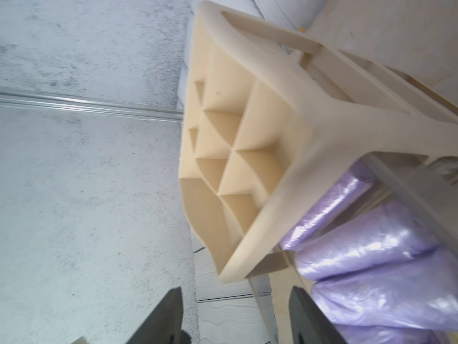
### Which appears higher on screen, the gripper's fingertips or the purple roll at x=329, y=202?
the purple roll at x=329, y=202

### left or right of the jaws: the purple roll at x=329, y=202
right

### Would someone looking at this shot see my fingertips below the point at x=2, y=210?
yes

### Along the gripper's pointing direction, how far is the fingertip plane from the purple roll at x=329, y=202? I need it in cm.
7.4

